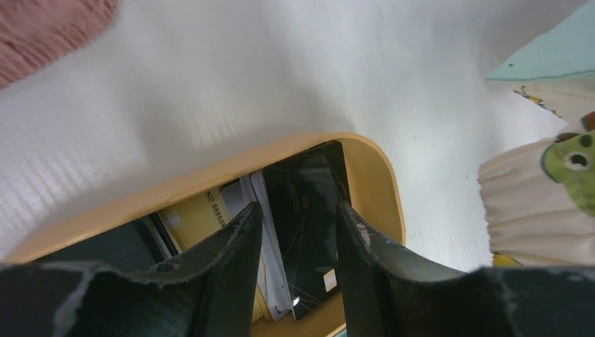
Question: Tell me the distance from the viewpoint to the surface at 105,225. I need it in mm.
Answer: 102 millimetres

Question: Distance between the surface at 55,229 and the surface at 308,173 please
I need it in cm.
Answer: 10.9 centimetres

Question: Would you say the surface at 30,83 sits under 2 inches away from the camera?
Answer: no

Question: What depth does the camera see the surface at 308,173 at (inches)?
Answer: 6.0 inches

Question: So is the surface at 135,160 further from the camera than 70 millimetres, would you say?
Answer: yes

